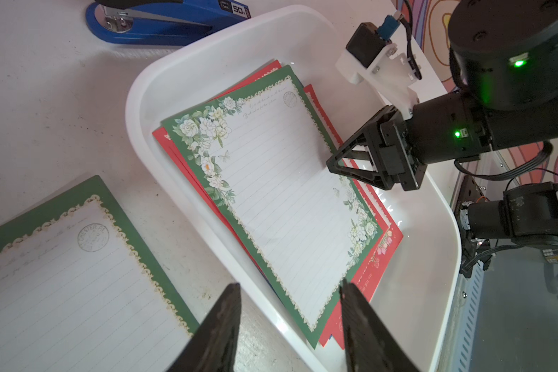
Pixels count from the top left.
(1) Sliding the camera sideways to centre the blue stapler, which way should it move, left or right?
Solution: left
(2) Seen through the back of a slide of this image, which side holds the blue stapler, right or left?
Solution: right
